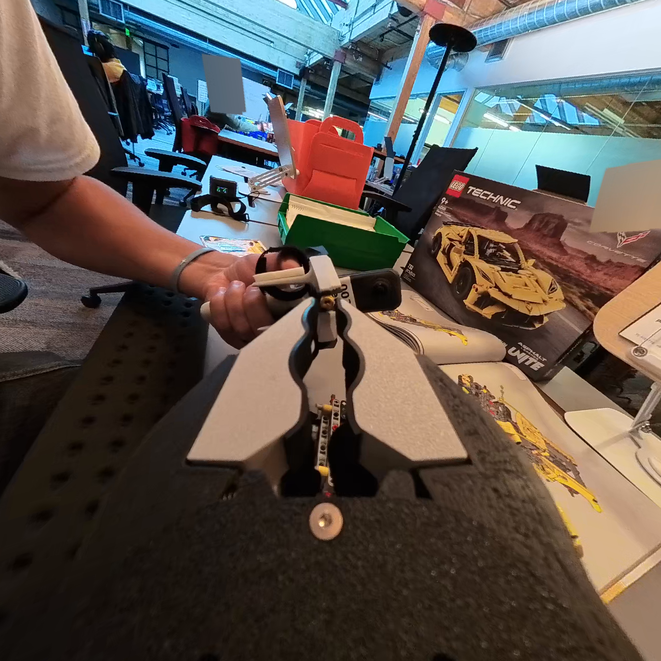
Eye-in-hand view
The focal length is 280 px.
Query: What's the camera depth reading for the orange bag at (329, 161)? Roughly is fine. Don't use digits.
Result: one hundred three centimetres
Query: Say which is nearer to the lens: the green tray at (339, 236) or the grey beam assembly at (326, 440).
Result: the grey beam assembly
Query: I need to know which is nearer the camera, pixel (109, 20) or pixel (100, 277).
Result: pixel (100, 277)
